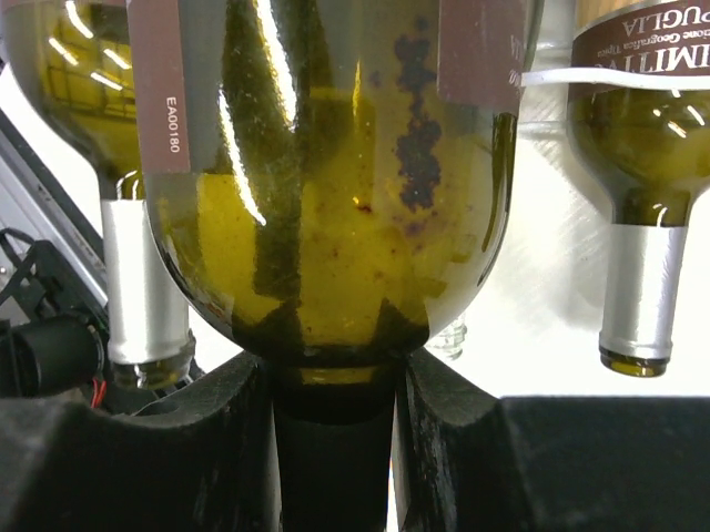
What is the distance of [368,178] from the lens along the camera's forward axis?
64mm

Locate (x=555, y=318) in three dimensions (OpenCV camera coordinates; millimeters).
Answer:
(114, 29, 251)

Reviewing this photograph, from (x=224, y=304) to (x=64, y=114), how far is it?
0.106 m

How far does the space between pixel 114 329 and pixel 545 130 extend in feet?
0.759

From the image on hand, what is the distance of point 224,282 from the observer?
74 mm

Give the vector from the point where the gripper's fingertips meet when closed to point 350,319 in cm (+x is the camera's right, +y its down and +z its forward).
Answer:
(0.5, -1.1, -7.5)

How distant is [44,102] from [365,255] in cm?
13.0

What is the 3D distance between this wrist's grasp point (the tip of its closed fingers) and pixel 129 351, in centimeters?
7.5

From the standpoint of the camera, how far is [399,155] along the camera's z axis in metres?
0.063

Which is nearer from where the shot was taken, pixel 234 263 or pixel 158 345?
pixel 234 263

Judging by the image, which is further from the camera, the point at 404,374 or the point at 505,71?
the point at 404,374

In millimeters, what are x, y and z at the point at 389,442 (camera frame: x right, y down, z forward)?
(8, 41, 102)

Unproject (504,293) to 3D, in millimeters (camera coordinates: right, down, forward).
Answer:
(87, 15, 259)

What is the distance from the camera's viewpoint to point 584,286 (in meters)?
0.244

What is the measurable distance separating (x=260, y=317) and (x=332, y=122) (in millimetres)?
35

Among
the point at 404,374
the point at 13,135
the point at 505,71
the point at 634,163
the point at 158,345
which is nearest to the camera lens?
the point at 505,71

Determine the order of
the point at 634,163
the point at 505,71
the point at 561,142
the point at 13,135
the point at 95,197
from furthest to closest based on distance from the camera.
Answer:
the point at 13,135 > the point at 95,197 > the point at 561,142 > the point at 634,163 > the point at 505,71

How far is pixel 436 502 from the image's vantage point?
64 mm

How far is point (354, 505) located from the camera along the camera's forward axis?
0.316ft

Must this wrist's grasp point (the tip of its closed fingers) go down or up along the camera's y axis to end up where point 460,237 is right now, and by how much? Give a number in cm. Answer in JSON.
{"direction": "up", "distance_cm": 2.5}

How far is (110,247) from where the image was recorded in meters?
0.150

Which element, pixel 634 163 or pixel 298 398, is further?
pixel 634 163

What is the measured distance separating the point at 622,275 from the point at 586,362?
0.077 m

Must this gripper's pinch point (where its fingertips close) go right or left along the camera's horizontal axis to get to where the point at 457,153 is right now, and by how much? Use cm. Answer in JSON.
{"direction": "right", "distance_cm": 2.1}

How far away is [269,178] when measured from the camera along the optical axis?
6.5cm

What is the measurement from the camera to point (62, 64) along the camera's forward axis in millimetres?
126

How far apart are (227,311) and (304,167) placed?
1.21 inches
